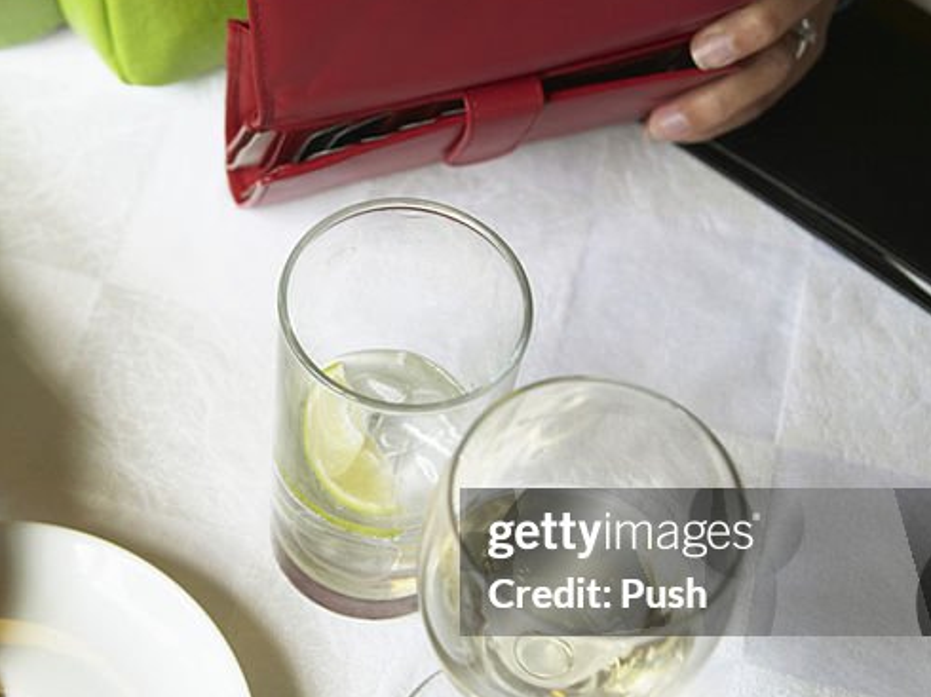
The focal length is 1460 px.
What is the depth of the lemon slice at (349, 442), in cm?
53.6
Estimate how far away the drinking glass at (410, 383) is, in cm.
53.9
